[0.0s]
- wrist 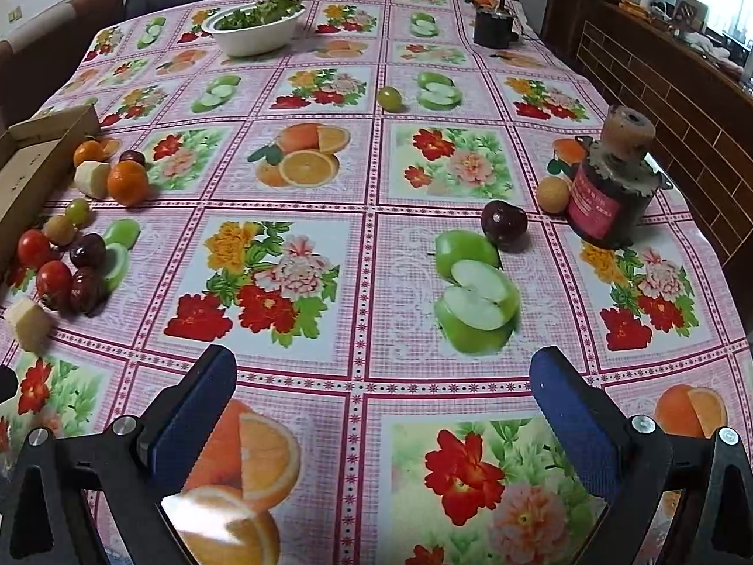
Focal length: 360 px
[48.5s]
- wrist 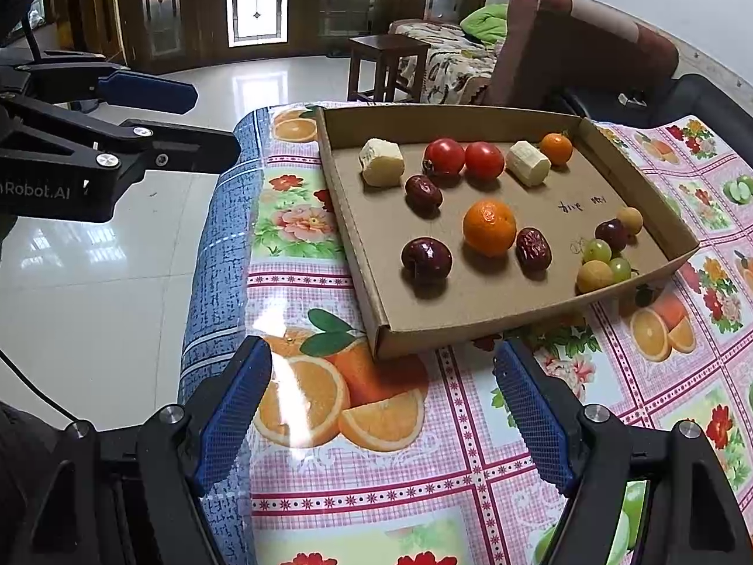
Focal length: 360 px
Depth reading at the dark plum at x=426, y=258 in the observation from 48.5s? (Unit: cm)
About 20.0 centimetres from the camera.
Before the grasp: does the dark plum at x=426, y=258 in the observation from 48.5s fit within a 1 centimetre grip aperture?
no
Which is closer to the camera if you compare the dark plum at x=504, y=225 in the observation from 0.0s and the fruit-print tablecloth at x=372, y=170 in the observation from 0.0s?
I'd say the dark plum.
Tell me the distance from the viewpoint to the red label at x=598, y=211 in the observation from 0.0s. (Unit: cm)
I'd estimate 20.3 centimetres.
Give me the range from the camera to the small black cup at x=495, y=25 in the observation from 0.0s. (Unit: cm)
The small black cup at x=495, y=25 in the observation from 0.0s sits about 44.1 centimetres away.
